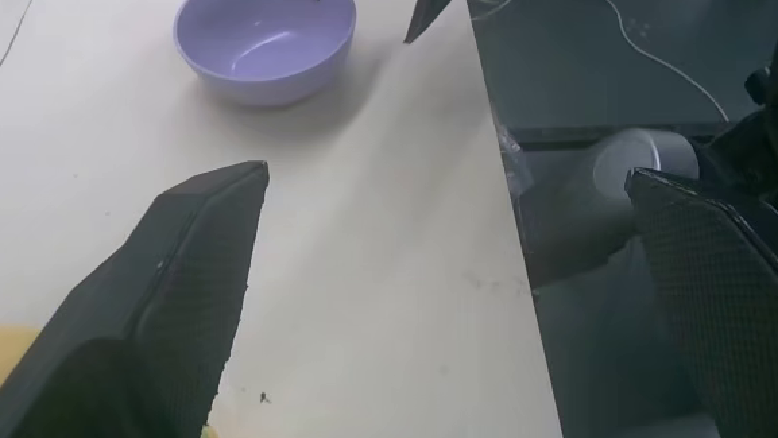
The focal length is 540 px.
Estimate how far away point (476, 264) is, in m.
0.311
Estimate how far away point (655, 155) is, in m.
0.419
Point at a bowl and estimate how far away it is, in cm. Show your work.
Location: (267, 45)
Endpoints: (174, 35), (351, 35)
Apparent size = 351 - 174 = 177 px
Actual size ≈ 12.4 cm
Distance from the camera = focal length × actual size / apparent size = 540 × 12.4 / 177 = 37.8 cm
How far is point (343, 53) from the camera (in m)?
0.381
